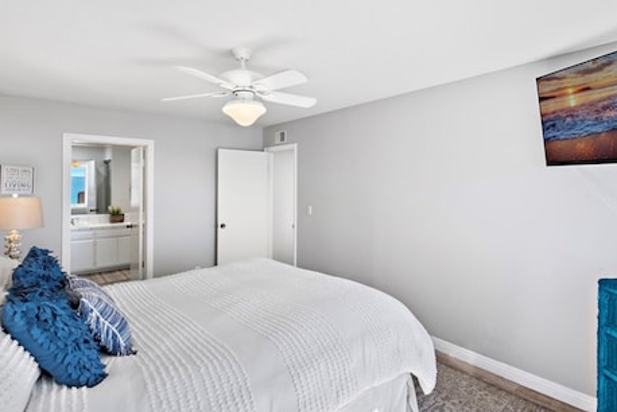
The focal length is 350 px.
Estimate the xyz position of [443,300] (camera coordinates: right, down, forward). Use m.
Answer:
(1.23, 0.84, 3.12)

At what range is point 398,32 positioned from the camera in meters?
1.99

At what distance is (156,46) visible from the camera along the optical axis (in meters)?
2.32

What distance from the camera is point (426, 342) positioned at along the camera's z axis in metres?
2.25

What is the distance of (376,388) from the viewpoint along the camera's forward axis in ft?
6.51

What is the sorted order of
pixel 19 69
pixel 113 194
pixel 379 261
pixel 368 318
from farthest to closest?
pixel 113 194 → pixel 379 261 → pixel 19 69 → pixel 368 318

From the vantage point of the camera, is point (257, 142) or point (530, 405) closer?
point (530, 405)

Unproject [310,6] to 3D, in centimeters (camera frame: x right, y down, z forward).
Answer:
(2, -100, 172)

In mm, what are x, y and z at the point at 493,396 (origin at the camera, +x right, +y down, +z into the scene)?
(1313, 1334, 2457)

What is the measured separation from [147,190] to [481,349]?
4.04 meters

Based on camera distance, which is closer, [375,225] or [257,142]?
[375,225]

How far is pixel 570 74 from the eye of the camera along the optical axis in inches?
73.4

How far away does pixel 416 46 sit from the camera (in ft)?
7.11

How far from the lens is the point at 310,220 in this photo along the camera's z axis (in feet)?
15.2

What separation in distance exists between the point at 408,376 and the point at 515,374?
1067 mm

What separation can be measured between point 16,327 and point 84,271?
512 centimetres

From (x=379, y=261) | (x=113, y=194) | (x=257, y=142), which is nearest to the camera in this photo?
(x=379, y=261)

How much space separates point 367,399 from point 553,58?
2.50 metres

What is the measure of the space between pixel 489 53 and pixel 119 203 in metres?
6.25

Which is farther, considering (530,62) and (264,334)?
(530,62)

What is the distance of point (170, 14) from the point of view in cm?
187

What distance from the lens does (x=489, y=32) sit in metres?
1.91

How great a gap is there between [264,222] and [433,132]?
3039mm
